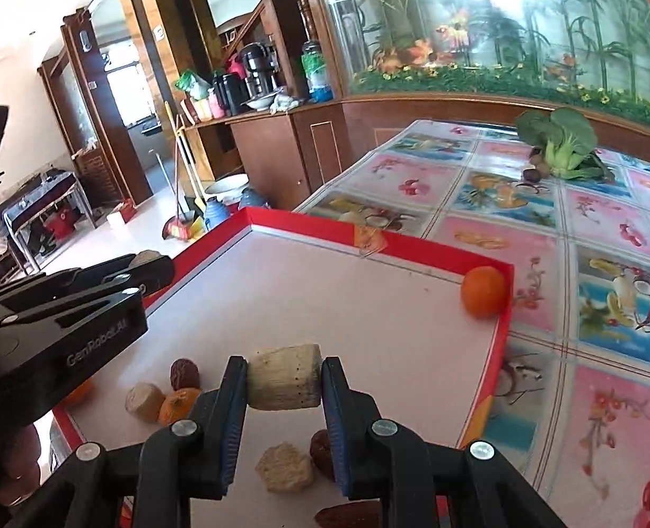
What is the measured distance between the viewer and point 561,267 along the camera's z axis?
234mm

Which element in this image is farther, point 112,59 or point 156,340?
point 112,59

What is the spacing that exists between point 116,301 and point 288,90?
162.9 centimetres

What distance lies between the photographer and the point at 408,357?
192 mm

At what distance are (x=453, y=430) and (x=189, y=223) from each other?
230.5 centimetres

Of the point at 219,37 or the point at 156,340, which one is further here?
the point at 219,37

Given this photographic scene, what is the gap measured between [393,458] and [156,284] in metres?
0.151

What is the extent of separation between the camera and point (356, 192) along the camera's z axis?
0.393m

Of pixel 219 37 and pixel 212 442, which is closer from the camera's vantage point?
pixel 212 442

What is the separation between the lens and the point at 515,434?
13.8 cm

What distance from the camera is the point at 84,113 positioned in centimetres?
288.4

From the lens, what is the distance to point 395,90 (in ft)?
4.136

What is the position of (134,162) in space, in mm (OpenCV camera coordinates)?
(-2071, -1170, 3065)

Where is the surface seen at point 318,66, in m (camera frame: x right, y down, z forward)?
(-0.002, -0.897, 1.292)

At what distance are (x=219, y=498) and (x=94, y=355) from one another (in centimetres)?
6.2

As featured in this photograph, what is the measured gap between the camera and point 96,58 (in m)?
2.322

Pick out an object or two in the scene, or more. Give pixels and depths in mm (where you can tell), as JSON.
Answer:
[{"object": "red-rimmed tray", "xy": [495, 342]}, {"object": "orange", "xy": [483, 291], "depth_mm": 196}, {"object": "pale cylindrical chunk", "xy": [286, 383], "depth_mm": 111}]

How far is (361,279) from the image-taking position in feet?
0.840
